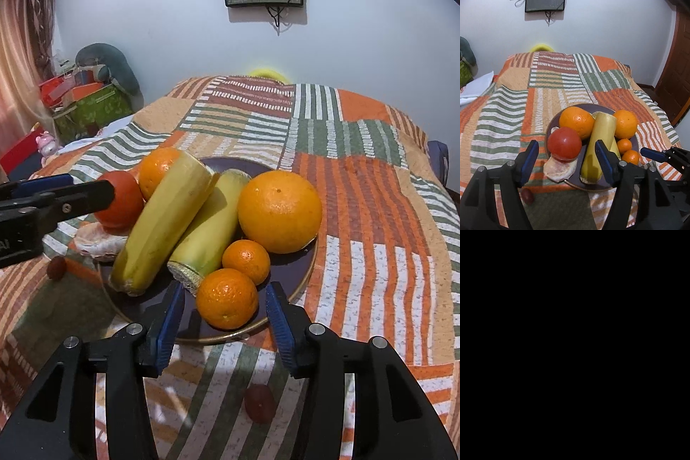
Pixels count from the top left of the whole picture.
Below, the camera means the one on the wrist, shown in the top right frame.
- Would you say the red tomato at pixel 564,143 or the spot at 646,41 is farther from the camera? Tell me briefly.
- The spot at 646,41, it's more distant.
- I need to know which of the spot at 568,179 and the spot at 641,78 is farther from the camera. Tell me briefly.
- I think the spot at 641,78.
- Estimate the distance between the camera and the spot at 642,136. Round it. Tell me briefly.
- The camera is 24 cm from the spot at 642,136.
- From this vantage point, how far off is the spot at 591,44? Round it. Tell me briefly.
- 110 cm from the camera.
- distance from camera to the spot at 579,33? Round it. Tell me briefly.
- Estimated at 98 cm.
